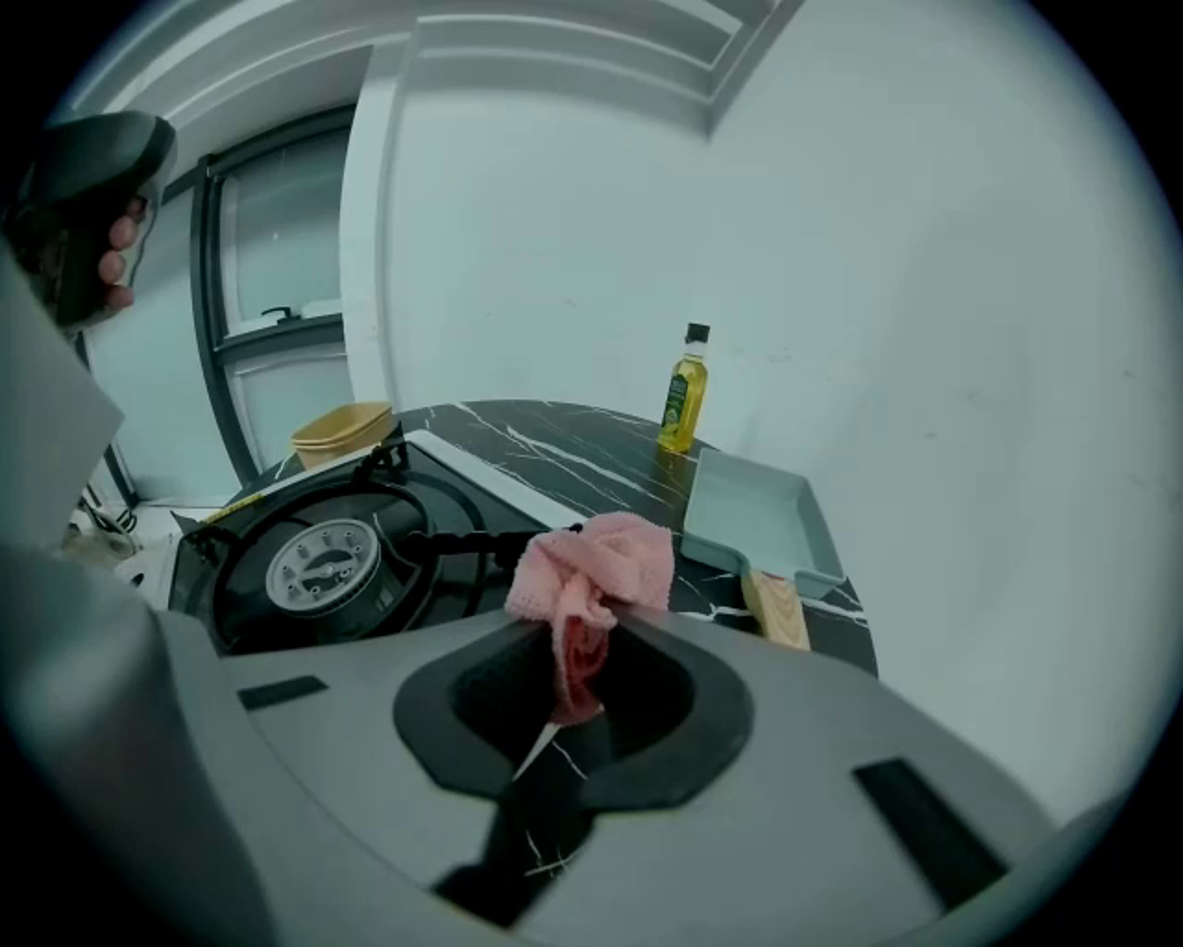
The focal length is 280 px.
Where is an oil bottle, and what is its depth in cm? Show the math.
Location: (688, 385)
Edges: (672, 449), (702, 325)
Apparent span = √((702 − 672)² + (449 − 325)²) = 128 px
Real span ≈ 20.6 cm
Distance from the camera = focal length × real span ÷ apparent span = 280 × 20.6 ÷ 128 = 45.1 cm
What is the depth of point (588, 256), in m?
0.701
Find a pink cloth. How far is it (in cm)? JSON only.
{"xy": [605, 550], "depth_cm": 9.9}
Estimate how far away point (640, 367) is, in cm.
90.7
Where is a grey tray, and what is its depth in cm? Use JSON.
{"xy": [749, 515], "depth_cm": 32.5}
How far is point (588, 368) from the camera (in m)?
0.869
